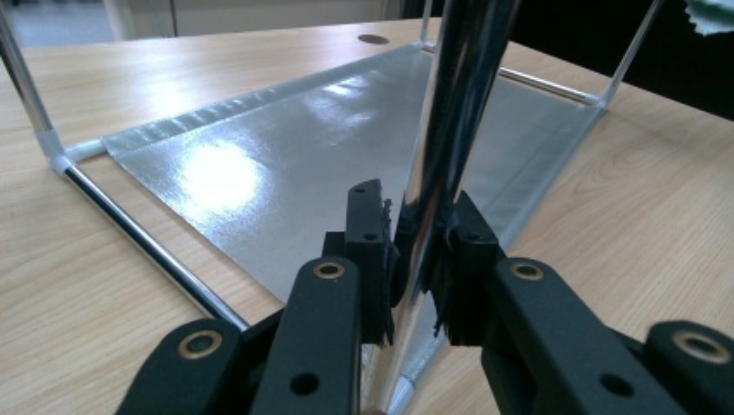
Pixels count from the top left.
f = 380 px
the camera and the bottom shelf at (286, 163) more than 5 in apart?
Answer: yes
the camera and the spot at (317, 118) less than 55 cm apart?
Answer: yes
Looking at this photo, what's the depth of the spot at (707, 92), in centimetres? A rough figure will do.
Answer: 88
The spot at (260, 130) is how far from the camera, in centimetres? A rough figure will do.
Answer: 31
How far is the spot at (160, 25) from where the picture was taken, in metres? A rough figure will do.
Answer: 1.38
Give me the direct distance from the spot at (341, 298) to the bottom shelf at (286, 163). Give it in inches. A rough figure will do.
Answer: 9
